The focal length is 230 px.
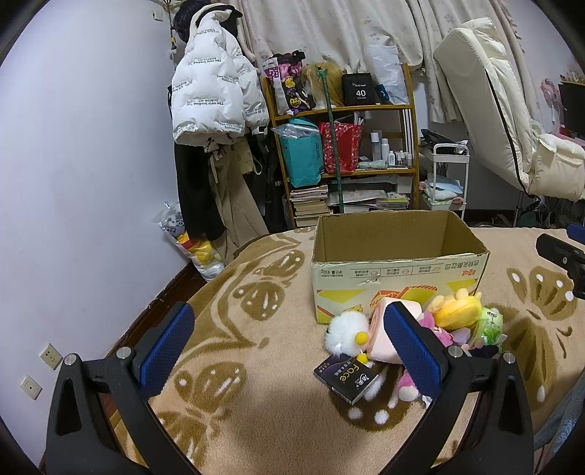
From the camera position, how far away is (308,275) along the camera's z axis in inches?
16.99

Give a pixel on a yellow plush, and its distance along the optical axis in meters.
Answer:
(457, 307), 0.199 meters

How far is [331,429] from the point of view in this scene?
175 mm

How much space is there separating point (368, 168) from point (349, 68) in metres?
0.55

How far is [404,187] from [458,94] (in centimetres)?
64.6

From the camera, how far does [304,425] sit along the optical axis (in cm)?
18.5

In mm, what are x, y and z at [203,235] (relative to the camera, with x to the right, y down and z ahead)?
(-432, -27, 1050)

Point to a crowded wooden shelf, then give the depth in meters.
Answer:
[372,108], 0.863 meters

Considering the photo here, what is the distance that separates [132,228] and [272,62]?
1004 millimetres

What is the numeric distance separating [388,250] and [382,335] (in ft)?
0.64

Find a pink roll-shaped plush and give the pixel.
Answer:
(384, 336)

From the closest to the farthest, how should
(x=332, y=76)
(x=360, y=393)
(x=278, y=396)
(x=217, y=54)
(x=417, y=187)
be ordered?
(x=360, y=393) < (x=278, y=396) < (x=217, y=54) < (x=332, y=76) < (x=417, y=187)

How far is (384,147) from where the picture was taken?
3.359 feet

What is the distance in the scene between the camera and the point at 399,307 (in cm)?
9.4

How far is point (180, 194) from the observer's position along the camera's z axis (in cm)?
94.2

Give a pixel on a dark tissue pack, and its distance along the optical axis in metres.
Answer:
(346, 378), 0.200 metres

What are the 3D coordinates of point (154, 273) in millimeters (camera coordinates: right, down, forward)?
(-707, 166, 1001)

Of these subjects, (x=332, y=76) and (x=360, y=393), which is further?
(x=332, y=76)

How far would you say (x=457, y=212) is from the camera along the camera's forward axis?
871 millimetres

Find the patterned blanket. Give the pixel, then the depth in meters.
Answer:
(256,292), 0.413 meters

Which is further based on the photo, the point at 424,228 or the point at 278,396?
the point at 424,228

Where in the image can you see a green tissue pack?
[492,322]

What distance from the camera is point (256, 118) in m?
0.86
